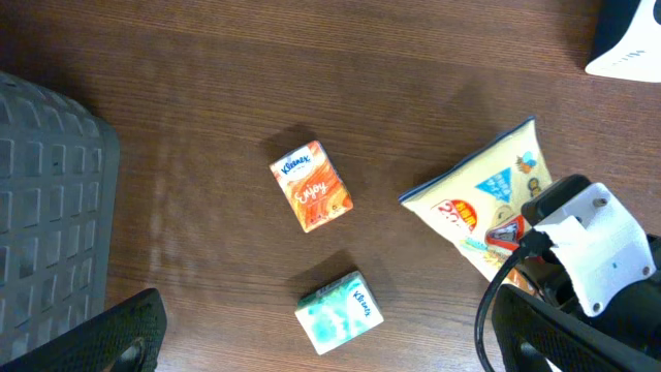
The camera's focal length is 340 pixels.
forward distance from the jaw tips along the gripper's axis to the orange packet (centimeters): 22
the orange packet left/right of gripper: left
